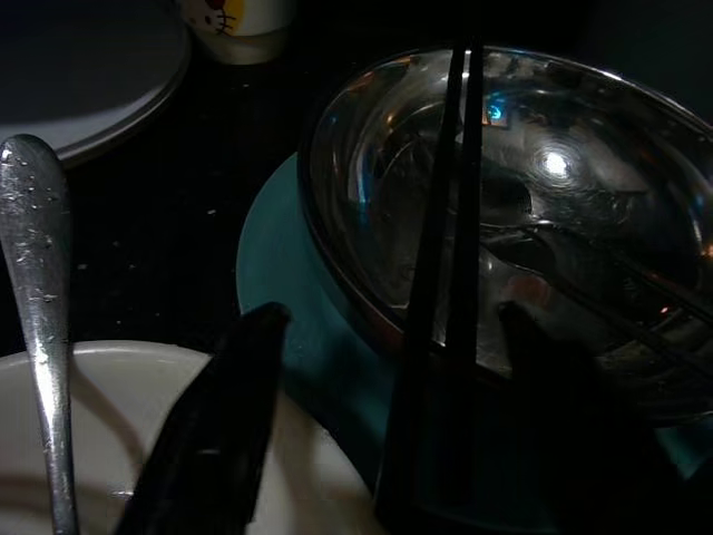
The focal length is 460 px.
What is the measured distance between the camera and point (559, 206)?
0.618ft

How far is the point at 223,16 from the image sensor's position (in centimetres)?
25.5

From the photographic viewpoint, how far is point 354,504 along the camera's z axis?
0.345 feet

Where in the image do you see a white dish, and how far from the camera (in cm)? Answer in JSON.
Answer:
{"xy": [109, 412], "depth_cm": 12.3}

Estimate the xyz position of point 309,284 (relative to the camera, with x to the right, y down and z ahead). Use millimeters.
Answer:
(-20, 8, 175)

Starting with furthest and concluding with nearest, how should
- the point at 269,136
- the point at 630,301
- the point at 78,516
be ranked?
the point at 269,136 → the point at 630,301 → the point at 78,516

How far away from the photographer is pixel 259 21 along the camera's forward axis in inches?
10.32

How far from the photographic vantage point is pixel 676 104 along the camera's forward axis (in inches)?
6.89

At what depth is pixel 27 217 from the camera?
0.413 feet

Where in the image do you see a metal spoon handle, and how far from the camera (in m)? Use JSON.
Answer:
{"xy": [39, 324], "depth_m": 0.120}

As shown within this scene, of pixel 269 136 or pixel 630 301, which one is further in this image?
pixel 269 136

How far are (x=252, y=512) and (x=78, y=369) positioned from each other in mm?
74

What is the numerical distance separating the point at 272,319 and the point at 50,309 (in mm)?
69

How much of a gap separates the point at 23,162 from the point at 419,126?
0.436ft

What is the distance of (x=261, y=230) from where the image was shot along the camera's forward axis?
0.633ft

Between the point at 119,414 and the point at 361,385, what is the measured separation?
0.07 metres

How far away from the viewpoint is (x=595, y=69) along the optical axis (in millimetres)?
181

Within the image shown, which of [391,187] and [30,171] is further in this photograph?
[391,187]

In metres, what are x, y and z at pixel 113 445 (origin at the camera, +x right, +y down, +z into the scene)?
(-0.069, 0.051, 0.124)
